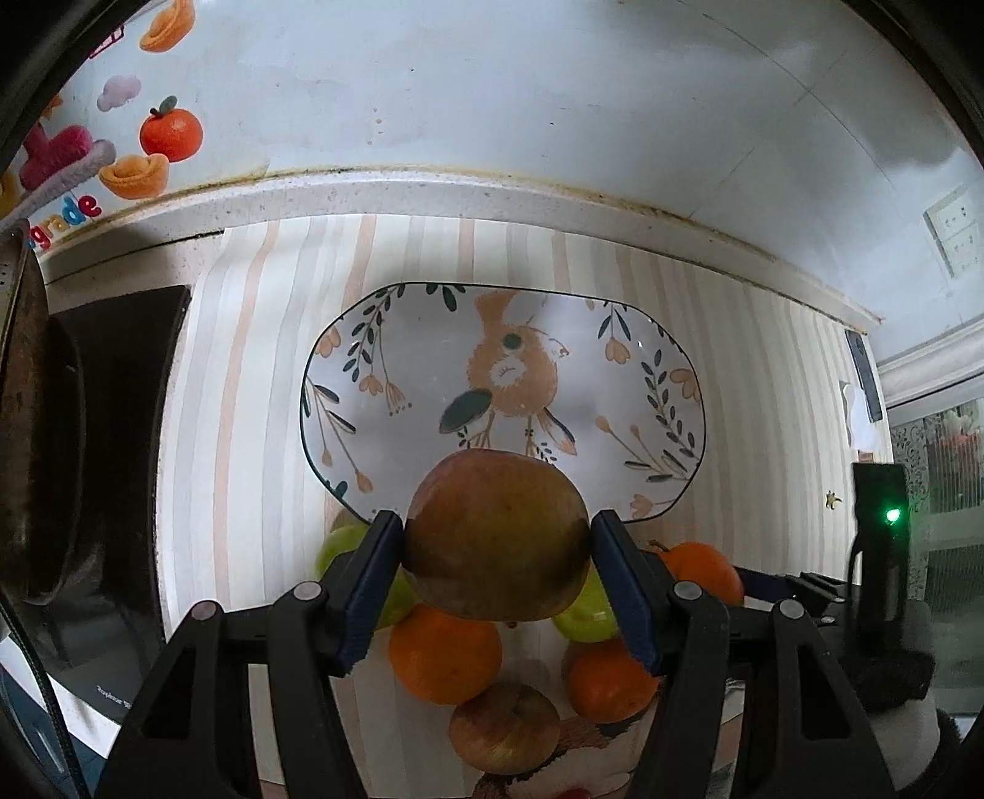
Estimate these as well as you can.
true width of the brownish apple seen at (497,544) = 0.054 m
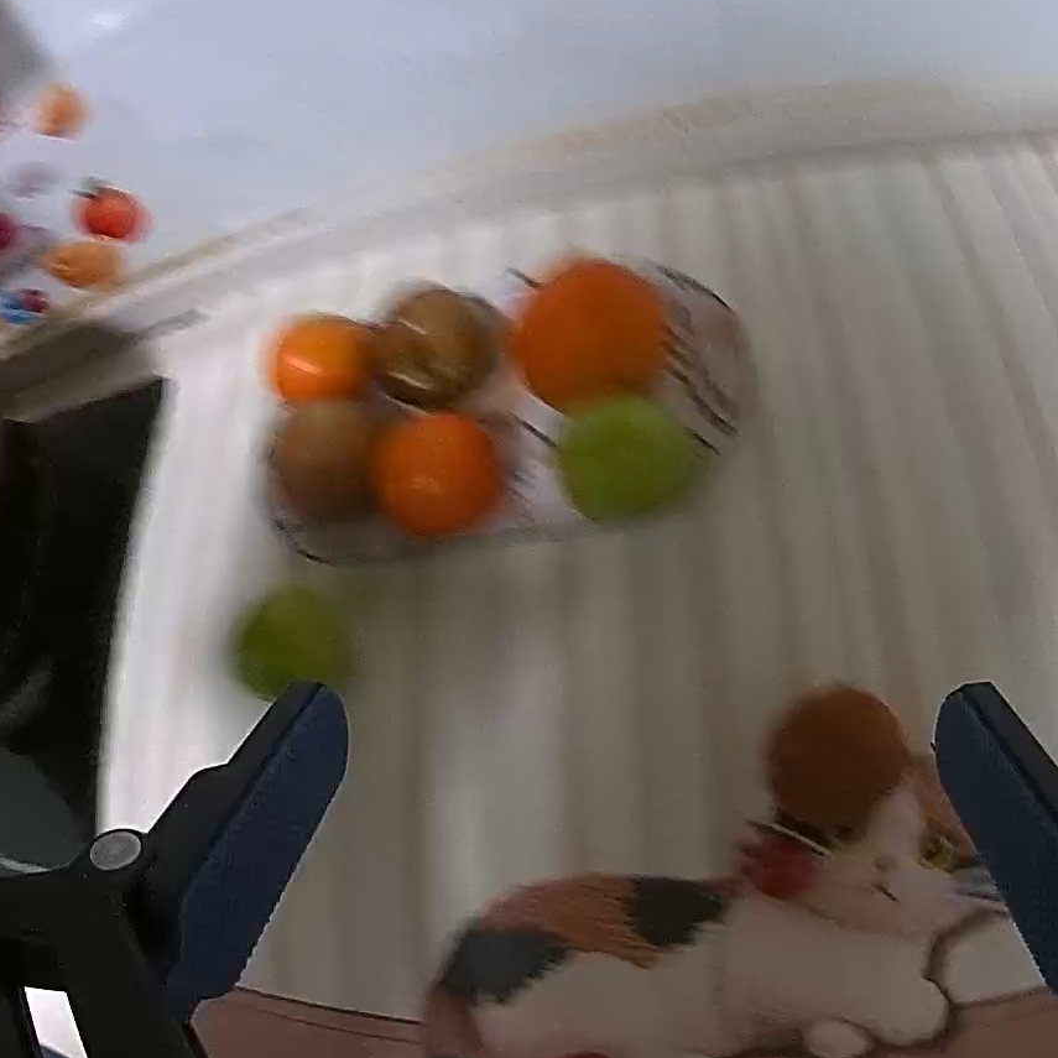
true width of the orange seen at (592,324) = 0.073 m
